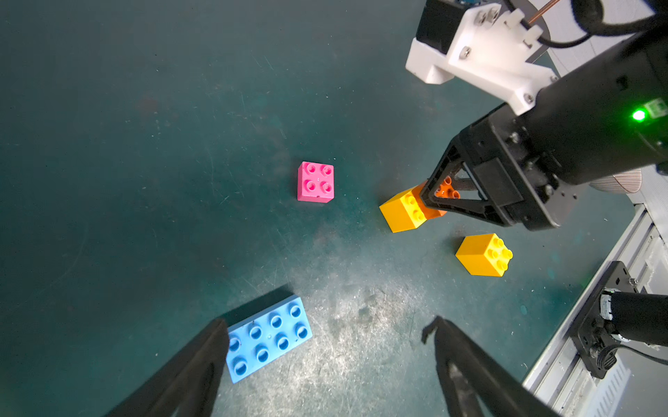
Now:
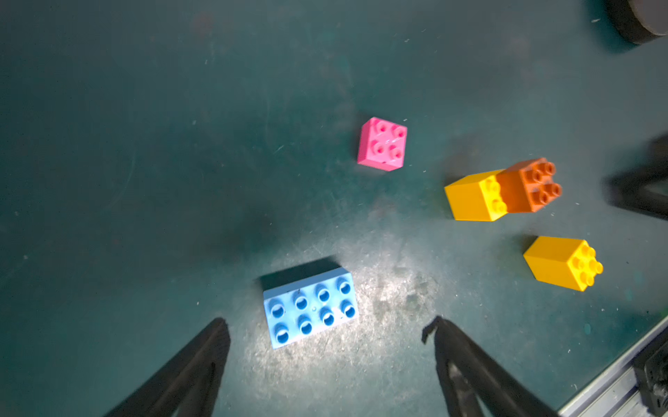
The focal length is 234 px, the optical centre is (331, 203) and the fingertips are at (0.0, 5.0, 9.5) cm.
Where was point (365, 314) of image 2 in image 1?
[322, 334]
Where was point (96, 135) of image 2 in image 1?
[47, 212]
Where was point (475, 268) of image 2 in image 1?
[416, 273]
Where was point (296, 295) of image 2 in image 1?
[251, 326]
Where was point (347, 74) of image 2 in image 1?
[280, 129]
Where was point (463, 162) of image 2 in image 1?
[390, 185]
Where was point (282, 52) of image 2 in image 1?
[221, 119]
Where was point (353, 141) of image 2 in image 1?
[292, 182]
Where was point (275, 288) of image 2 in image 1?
[233, 325]
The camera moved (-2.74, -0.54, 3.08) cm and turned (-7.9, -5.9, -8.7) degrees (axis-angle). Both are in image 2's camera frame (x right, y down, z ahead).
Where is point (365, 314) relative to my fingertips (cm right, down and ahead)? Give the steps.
Match in image 1: (322, 334)
Lens distortion: small
Corrected for the turn = (322, 334) rotated by (7.9, 5.9, 8.7) degrees = (330, 293)
Parallax in x = 330 - 365 = -35 px
Pixels from centre = 330 - 331 = -1 px
Depth = (focal length * move right - pixels from centre * move ahead) / parallax = (234 * (-2.74) - (-1) * 3.08) / (-35) = (-641.16 - (-3.08)) / (-35) = -638.08 / (-35) = 18.2 cm
Right of the camera: about 2.6 cm
Down from the camera: about 8.1 cm
From the fingertips = (right, down, depth) - fingertips = (2.6, 8.1, 18.2) - (0.0, 5.0, 9.5) = (2.6, 3.1, 8.7) cm
If I closed now, would that point be between the fingertips? no
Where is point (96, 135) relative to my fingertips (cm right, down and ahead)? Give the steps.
Match in image 1: (47, 212)
Lens distortion: small
Corrected for the turn = (47, 212) rotated by (7.9, 5.9, 8.7) degrees = (100, 143)
Parallax in y = 143 - 135 = 8 px, too small to triangulate
Depth: about 14.5 cm
Right of the camera: about -14.6 cm
Down from the camera: about -4.0 cm
From the fingertips = (right, down, depth) - fingertips = (-14.6, -4.0, 14.5) - (0.0, 5.0, 9.5) = (-14.6, -9.0, 5.0) cm
If I closed now, would that point be between the fingertips? no
